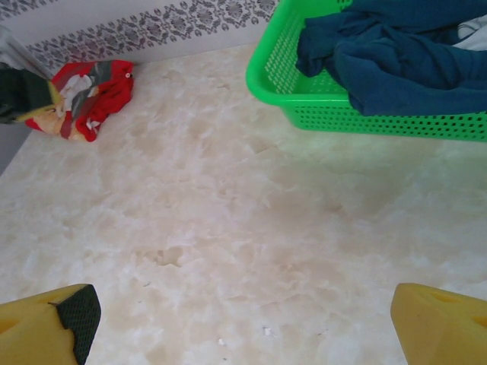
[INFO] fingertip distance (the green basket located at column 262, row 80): 13.0 inches.
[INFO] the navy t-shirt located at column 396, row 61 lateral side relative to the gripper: Right.
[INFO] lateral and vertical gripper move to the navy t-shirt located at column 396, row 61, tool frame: Right by 5.8 inches, then up by 2.2 inches.
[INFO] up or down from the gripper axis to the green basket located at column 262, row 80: Up.
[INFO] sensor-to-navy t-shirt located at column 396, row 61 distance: 11.2 inches.
